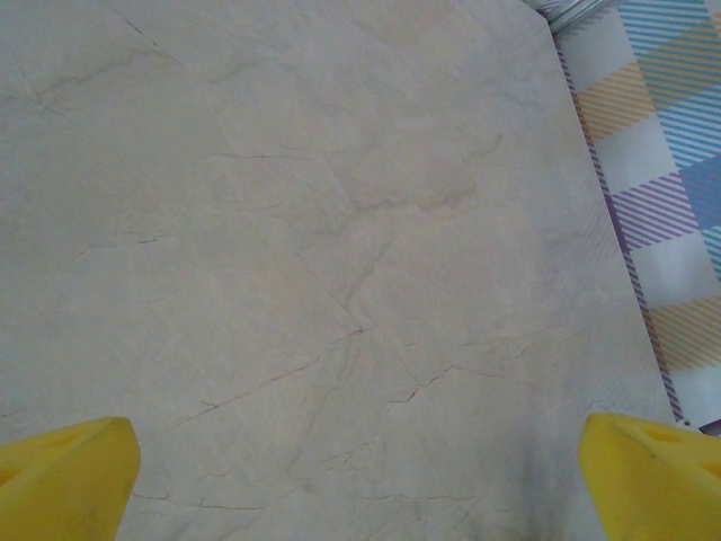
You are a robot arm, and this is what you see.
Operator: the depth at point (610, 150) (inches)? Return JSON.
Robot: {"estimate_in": 26.1}
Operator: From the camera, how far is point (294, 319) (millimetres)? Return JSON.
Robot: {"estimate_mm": 236}
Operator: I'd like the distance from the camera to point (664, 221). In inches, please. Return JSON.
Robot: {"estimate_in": 24.1}
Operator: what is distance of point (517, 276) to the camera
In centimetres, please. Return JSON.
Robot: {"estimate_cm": 39.4}
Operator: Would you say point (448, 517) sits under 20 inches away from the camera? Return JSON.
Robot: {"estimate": true}
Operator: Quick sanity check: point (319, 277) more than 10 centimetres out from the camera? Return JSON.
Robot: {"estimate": true}
